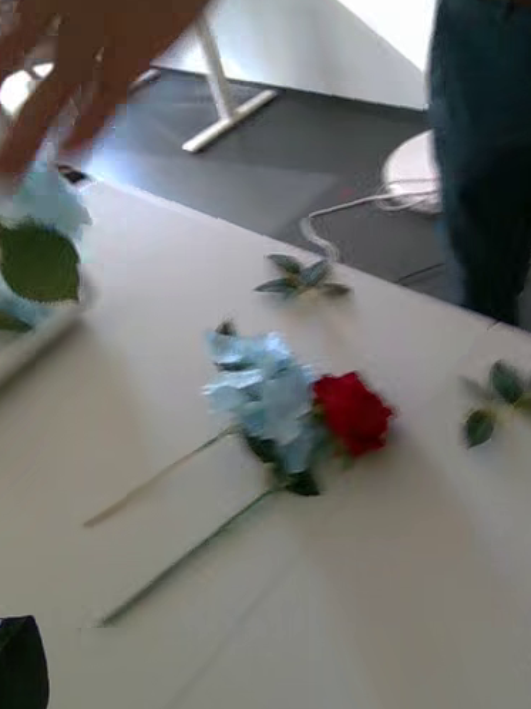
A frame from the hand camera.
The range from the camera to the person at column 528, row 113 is 75.3 centimetres.
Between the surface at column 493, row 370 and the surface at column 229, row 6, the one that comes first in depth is the surface at column 493, row 370.
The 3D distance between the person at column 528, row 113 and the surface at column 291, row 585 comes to 68.6 centimetres.
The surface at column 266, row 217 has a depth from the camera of 225.6 centimetres.
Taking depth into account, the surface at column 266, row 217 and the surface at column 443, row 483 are 187.3 centimetres apart.
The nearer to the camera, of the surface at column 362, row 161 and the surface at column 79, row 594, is the surface at column 79, row 594.
